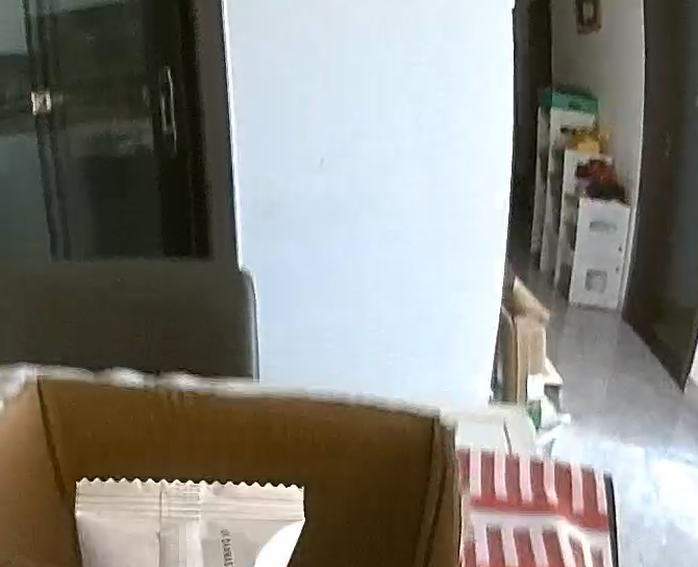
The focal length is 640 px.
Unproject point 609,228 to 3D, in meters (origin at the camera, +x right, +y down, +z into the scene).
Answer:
(1.445, -0.372, 3.360)

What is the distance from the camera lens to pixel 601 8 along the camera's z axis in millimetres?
3614

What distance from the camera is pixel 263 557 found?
110mm

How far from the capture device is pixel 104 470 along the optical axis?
1.131 ft

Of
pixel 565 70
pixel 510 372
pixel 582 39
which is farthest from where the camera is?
pixel 565 70

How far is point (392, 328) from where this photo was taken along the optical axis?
4.824 feet

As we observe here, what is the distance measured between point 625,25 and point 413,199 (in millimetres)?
2807

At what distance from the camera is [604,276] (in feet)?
11.249

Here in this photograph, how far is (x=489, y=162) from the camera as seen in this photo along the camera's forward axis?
1355 mm

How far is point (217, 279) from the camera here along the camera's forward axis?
0.742 metres

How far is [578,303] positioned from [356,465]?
11.279ft

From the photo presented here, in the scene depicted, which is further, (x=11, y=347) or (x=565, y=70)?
(x=565, y=70)

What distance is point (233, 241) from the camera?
56.13 inches

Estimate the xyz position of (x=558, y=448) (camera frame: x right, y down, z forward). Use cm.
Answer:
(71.1, 49.6, 200.7)

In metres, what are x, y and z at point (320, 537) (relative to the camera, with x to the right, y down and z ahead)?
(-0.013, 0.142, 0.343)

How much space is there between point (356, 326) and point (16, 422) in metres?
1.183

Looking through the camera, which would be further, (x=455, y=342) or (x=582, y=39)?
(x=582, y=39)

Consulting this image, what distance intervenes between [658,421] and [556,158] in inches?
80.37

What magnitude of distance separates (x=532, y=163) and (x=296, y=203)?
136.14 inches

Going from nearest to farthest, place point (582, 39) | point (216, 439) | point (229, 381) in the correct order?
point (216, 439) → point (229, 381) → point (582, 39)

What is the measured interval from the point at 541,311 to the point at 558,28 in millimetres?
3697

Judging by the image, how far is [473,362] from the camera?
1487 millimetres

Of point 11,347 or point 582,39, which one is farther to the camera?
point 582,39
